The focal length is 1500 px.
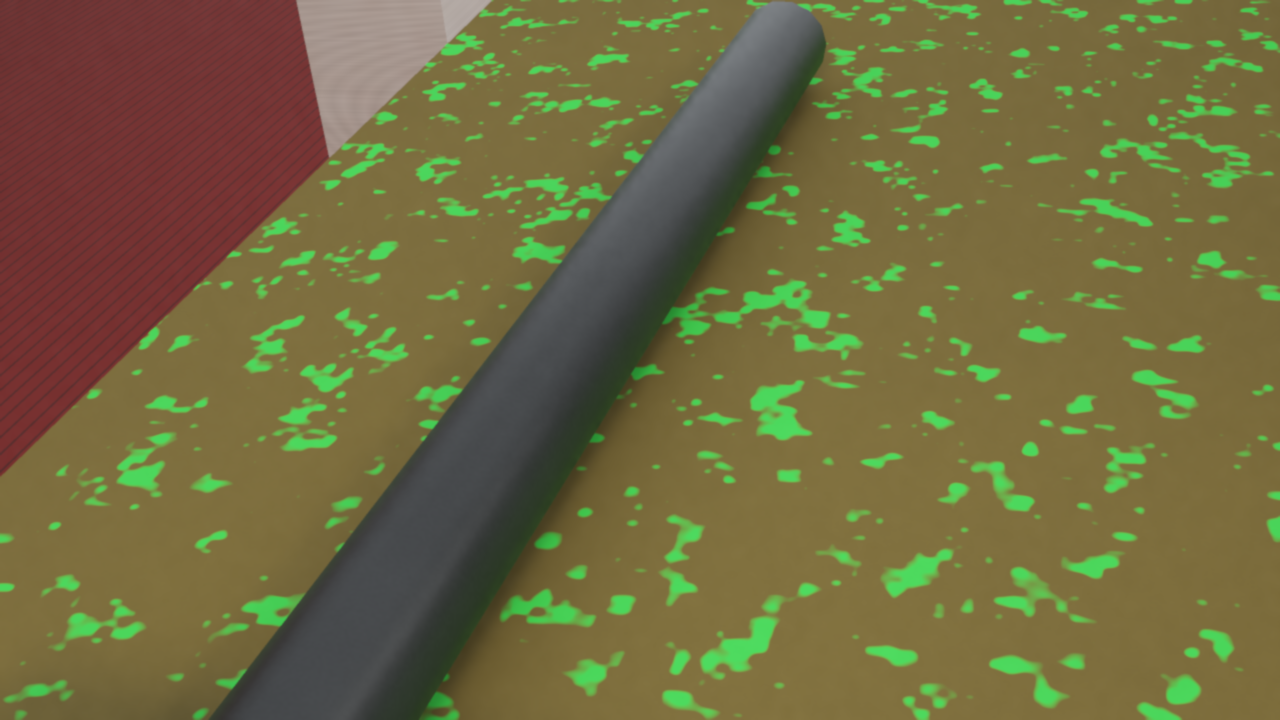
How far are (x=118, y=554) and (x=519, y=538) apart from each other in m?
0.080

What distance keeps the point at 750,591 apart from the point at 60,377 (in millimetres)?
2016

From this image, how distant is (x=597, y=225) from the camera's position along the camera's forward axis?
317mm

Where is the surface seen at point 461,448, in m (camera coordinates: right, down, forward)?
(-0.029, 0.015, 0.248)

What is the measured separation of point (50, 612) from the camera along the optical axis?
0.261 m

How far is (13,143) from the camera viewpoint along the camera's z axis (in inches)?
112.80

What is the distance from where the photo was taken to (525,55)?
1.577 feet

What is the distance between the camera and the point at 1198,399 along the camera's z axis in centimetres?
28.6

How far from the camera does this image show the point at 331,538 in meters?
0.272

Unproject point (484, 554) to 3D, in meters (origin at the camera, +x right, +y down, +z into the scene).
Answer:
(-0.024, 0.031, 0.236)

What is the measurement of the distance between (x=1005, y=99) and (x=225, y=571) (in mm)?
256

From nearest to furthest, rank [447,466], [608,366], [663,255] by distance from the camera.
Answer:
[447,466] < [608,366] < [663,255]

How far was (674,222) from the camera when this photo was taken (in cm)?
32.1

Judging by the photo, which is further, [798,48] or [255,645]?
[798,48]

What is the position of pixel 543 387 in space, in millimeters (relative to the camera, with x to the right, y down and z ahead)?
(-17, 5, 266)

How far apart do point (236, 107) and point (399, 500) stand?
2.839 m

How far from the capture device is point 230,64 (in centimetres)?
314.5

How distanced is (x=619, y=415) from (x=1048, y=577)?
0.091 meters

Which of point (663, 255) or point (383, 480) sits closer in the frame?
point (383, 480)

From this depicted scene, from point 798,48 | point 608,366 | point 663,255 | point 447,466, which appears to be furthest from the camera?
point 798,48

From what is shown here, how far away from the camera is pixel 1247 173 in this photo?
366 mm

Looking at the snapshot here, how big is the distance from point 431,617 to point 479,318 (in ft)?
0.408
